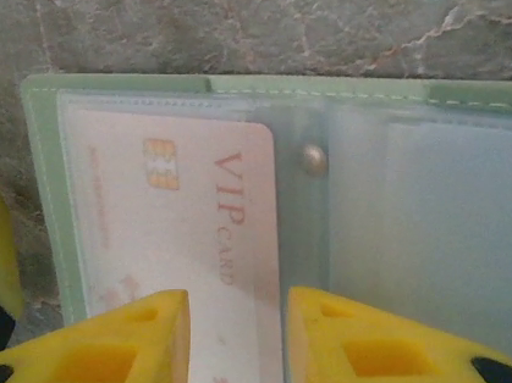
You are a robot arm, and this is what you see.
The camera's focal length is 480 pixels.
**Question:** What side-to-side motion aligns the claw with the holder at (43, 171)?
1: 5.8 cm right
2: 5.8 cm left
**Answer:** 2

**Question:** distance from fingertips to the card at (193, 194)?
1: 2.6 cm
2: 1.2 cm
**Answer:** 1

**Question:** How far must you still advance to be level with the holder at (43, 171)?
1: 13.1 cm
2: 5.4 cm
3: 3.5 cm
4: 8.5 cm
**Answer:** 2

